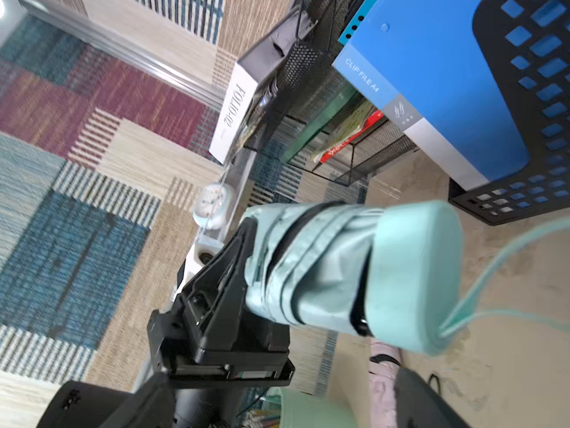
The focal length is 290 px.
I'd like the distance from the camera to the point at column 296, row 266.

The picture puts the point at column 296, row 266 at a depth of 5.3 inches.

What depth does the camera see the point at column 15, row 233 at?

The depth at the point at column 15, row 233 is 22.9 inches.

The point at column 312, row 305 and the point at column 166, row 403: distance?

In the real scene, the point at column 312, row 305 and the point at column 166, row 403 are separated by 2.6 inches, point to point.

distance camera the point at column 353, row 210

From the look of it, the point at column 353, row 210 is 5.1 inches from the camera.

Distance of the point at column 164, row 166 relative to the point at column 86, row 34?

Taking depth into account, the point at column 86, row 34 and the point at column 164, row 166 are 13.4 inches apart.

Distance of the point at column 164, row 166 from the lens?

Looking through the camera, the point at column 164, row 166 is about 28.4 inches away.

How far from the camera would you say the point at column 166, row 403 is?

The distance between the lens and the point at column 166, row 403 is 3.5 inches.

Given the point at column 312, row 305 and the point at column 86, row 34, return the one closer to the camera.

The point at column 312, row 305 and the point at column 86, row 34 differ in depth, and the closer of them is the point at column 312, row 305.

